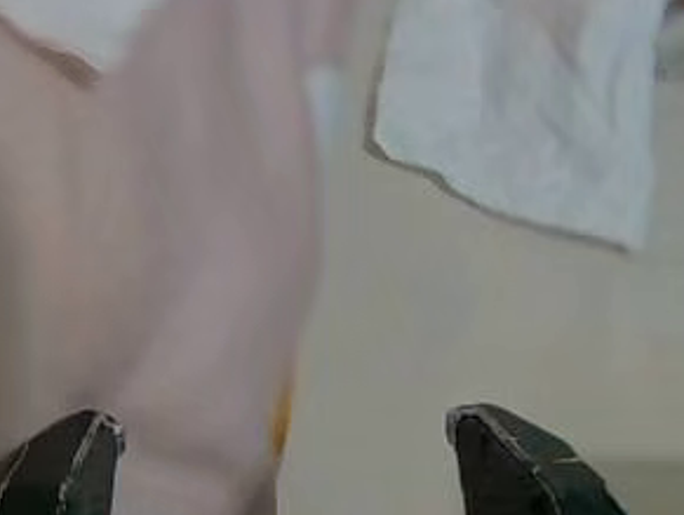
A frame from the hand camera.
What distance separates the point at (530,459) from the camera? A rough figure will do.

The camera is 9 cm from the point at (530,459).

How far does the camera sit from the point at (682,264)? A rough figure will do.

It's 28 cm away.

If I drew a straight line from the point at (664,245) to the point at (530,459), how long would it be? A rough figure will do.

approx 20 cm

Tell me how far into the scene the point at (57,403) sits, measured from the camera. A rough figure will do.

Close to 10 cm.

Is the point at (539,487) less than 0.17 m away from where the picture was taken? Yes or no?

yes

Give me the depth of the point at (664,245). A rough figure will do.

Roughly 27 cm.

